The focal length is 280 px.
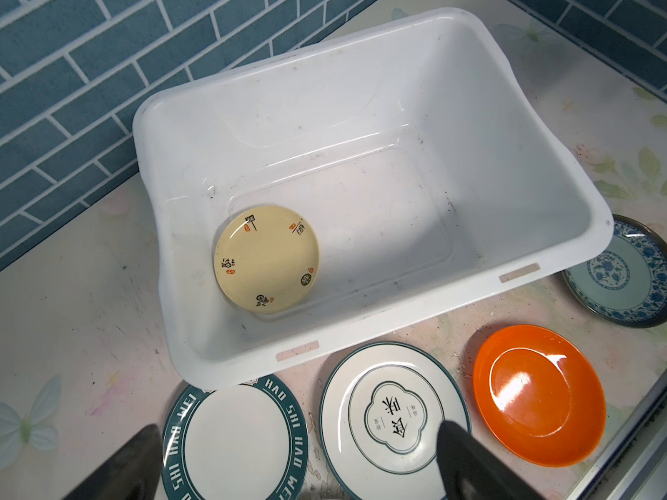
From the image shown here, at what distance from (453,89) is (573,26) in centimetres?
44.1

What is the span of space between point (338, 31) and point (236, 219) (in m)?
0.42

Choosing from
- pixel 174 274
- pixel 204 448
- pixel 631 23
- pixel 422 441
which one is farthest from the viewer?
pixel 631 23

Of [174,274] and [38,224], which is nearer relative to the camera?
[174,274]

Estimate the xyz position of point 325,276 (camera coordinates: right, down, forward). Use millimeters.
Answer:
(-14, 38, 404)

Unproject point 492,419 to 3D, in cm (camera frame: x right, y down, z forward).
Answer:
(19.3, 19.6, 35.8)

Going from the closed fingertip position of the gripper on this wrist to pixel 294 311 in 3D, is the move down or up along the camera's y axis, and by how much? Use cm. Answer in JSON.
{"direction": "down", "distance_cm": 2.4}

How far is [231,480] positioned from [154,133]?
0.39m

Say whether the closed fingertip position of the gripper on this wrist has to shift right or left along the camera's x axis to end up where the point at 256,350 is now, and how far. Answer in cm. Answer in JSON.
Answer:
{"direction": "left", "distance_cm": 5.4}

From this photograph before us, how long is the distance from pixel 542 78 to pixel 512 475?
2.187 ft

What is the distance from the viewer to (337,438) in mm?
336

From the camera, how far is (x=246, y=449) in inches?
12.52

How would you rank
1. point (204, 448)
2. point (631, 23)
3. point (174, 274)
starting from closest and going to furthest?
point (174, 274) → point (204, 448) → point (631, 23)

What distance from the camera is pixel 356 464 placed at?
33.1 cm

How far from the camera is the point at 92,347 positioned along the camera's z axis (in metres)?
0.34

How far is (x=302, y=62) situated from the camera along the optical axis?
0.35m

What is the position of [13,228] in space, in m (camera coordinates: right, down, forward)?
(-0.477, -0.032, 0.362)

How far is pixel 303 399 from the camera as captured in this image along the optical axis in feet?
1.15

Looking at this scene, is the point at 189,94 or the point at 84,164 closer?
the point at 189,94

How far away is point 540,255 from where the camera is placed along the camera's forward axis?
281 mm

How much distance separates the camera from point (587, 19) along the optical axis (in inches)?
25.25

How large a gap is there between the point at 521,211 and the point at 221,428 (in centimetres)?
44.0

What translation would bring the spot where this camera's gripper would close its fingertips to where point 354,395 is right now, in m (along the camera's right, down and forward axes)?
(0.038, 0.117, 0.264)

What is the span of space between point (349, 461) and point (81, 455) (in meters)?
0.34

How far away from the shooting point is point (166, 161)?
32.2 centimetres

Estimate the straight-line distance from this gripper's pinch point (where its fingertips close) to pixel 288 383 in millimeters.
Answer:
289

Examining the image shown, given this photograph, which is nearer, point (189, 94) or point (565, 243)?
point (565, 243)
